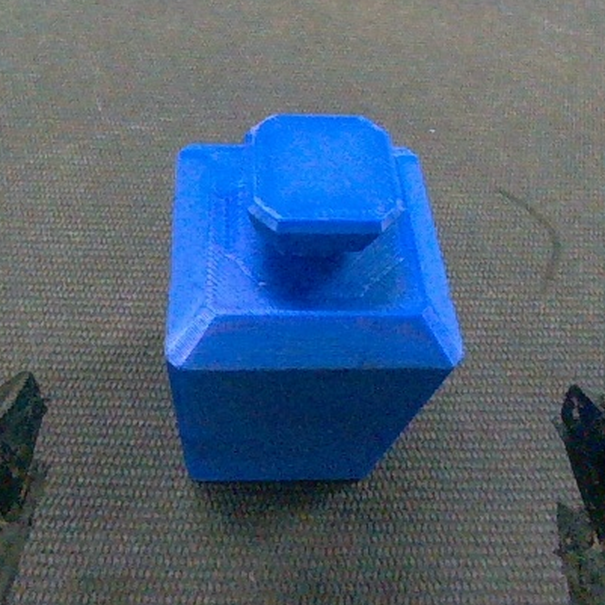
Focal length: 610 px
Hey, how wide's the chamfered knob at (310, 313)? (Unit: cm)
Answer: I'd put it at 4.3 centimeters.
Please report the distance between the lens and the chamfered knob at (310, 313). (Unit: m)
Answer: 0.090 meters from the camera.
